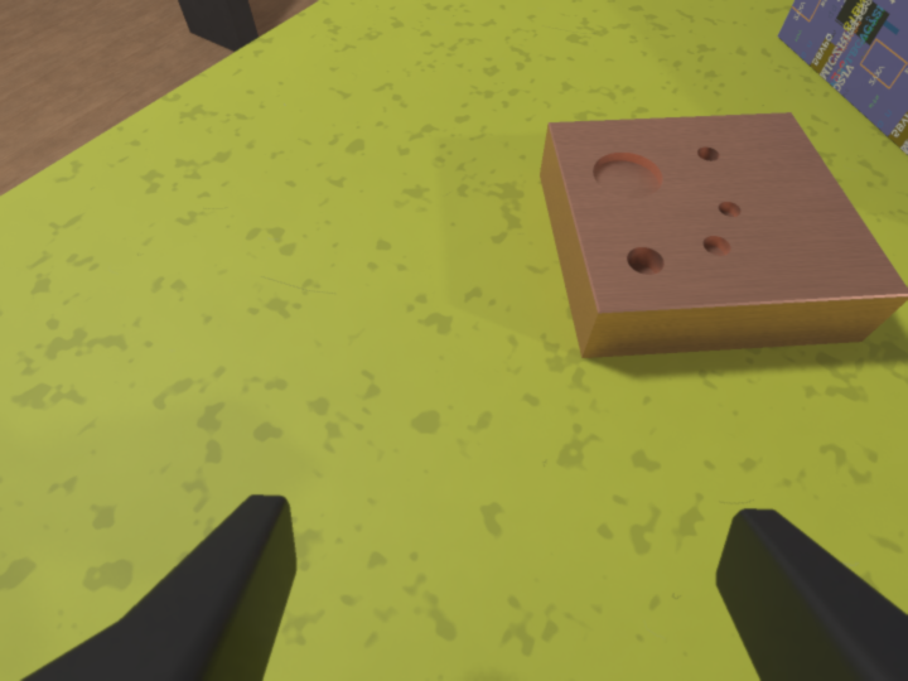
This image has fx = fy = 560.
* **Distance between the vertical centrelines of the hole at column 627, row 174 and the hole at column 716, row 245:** 3.9 cm
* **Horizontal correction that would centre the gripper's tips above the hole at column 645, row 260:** 10.0 cm
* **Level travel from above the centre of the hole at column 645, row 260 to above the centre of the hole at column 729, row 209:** 3.8 cm
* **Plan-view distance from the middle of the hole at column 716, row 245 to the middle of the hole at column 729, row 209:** 1.8 cm
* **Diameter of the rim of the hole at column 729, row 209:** 0.7 cm
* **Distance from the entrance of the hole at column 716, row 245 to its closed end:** 0.4 cm
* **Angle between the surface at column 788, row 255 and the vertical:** 90 deg
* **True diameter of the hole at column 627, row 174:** 2.3 cm
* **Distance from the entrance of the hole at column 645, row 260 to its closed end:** 0.8 cm
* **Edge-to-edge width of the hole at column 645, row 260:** 1.1 cm
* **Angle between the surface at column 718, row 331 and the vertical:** 0 deg
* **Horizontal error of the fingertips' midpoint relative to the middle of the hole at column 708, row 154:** 15.8 cm
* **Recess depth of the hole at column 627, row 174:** 0.3 cm
